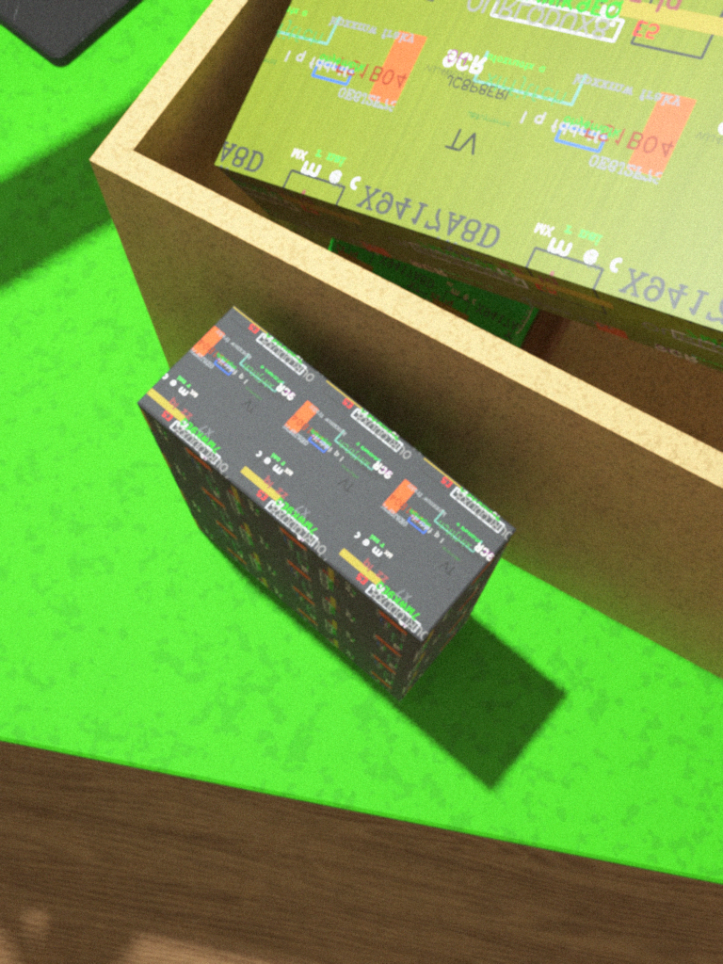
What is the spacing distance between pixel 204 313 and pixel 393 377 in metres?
0.114

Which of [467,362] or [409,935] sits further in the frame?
[409,935]

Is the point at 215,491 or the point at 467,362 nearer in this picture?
the point at 467,362

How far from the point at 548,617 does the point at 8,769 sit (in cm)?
87.1

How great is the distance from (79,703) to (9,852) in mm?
745

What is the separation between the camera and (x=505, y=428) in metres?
0.454

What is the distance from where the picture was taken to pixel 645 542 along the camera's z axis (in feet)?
1.579

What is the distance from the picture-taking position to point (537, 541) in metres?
0.557

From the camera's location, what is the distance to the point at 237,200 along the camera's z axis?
0.568 m

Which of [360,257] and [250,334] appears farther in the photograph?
[360,257]

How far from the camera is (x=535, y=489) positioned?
495 millimetres

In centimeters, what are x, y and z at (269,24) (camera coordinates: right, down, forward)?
(-4.3, -21.6, 49.9)

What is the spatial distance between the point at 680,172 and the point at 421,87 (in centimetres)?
11.6

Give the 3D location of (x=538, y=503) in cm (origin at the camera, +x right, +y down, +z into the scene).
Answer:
(8.5, 1.0, 50.9)

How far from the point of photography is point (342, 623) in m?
0.513

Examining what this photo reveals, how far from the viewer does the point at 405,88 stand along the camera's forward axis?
43.8 centimetres

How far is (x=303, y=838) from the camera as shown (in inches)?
48.26

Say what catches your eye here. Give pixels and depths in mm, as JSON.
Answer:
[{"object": "box", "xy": [323, 501], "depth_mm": 426}]
